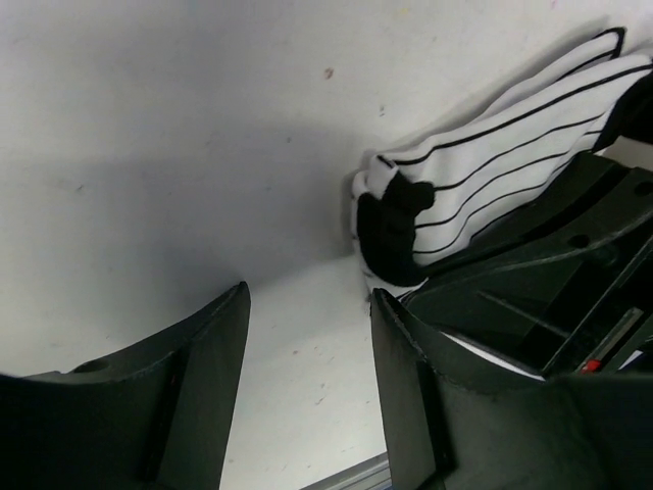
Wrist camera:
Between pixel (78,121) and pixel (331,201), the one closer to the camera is pixel (78,121).
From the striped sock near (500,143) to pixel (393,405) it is 11.6 centimetres.
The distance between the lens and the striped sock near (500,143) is 16.2 centimetres.
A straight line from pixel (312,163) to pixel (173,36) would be 5.6 centimetres long.
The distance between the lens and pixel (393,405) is 10.0 centimetres.
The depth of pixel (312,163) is 13.5 centimetres.
